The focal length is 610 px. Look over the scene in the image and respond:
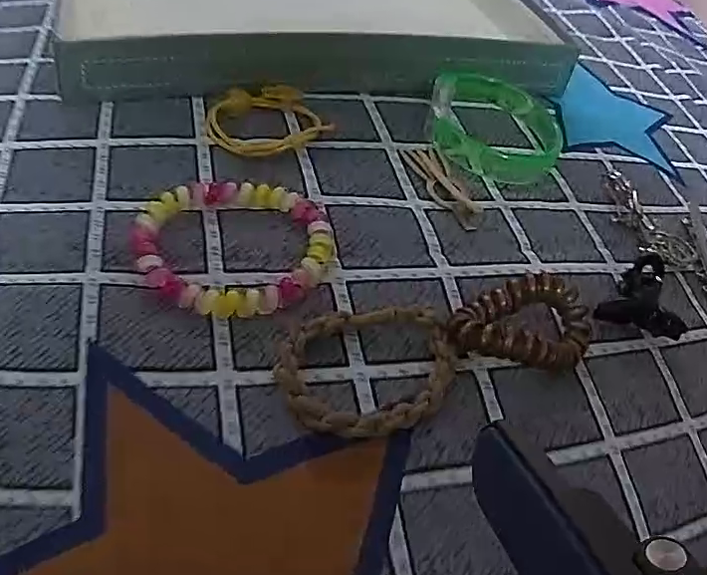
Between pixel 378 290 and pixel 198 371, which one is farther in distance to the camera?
pixel 378 290

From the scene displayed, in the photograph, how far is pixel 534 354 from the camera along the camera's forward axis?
0.690ft

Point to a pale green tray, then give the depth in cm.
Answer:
(306,67), 28.4 cm

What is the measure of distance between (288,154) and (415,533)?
0.167 metres

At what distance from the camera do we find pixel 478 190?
0.276 meters

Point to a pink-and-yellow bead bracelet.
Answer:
(233, 261)

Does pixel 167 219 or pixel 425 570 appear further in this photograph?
pixel 167 219

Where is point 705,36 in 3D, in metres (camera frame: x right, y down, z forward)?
(0.404, -0.256, 0.557)

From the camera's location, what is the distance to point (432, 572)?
6.37 inches

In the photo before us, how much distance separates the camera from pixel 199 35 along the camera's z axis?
0.252 metres

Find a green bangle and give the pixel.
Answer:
(497,142)

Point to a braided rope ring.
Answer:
[365,371]

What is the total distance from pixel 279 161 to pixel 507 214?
0.342 feet

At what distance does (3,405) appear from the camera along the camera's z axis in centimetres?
16.2

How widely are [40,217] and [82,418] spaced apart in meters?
0.089

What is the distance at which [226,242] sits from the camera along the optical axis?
0.733 feet

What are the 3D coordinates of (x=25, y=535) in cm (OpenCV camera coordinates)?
(-8.5, 7.0, 14.0)

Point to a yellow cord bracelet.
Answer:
[268, 124]

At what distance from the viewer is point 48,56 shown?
0.928 ft

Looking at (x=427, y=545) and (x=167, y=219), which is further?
(x=167, y=219)

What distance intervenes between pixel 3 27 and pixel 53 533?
0.300 meters

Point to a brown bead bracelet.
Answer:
(522, 323)

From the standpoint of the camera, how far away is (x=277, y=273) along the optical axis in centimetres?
21.9
